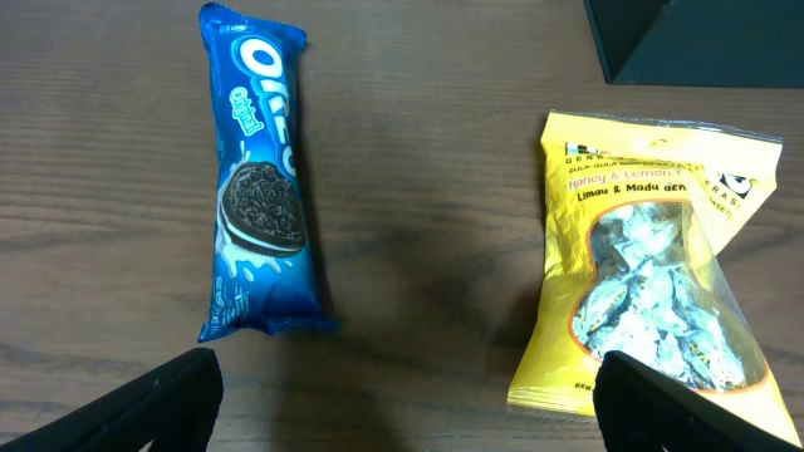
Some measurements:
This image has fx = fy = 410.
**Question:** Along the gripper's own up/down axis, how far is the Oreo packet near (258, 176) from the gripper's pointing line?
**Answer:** up by 1.3 cm

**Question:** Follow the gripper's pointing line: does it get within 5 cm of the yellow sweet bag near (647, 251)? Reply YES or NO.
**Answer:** NO

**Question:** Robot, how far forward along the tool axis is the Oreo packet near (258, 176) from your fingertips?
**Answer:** 10.0 cm

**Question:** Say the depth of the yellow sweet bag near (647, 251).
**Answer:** 17.6 cm

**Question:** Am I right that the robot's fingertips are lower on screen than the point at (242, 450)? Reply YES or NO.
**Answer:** NO

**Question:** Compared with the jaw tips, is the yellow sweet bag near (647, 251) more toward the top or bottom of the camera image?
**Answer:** top

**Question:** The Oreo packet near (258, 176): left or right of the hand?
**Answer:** left

